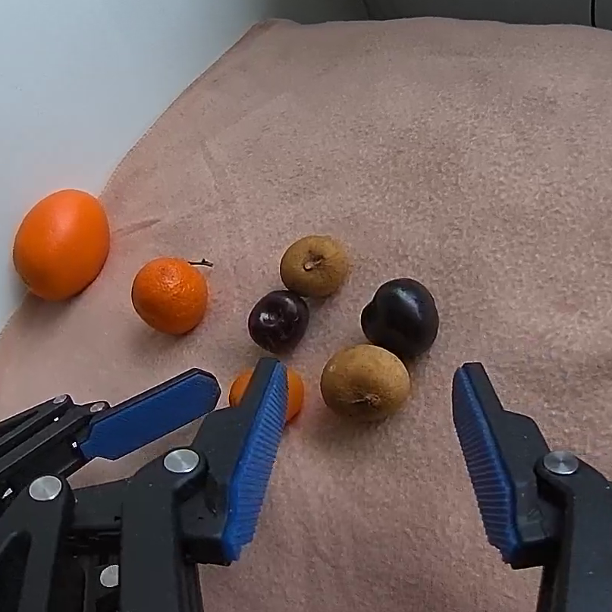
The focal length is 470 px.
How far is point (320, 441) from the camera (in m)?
0.157
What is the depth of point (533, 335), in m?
0.149
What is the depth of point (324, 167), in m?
0.236
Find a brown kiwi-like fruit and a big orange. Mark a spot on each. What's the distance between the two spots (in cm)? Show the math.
Brown kiwi-like fruit: pixel (363, 383), depth: about 14.1 cm
Big orange: pixel (60, 249), depth: about 24.3 cm
Difference across the image: about 19.1 cm
Depth difference = 24.3 - 14.1 = 10.2 cm
Distance = sqrt(difference across the image^2 + depth difference^2) = sqrt(19.1^2 + 10.2^2) = 21.7 cm
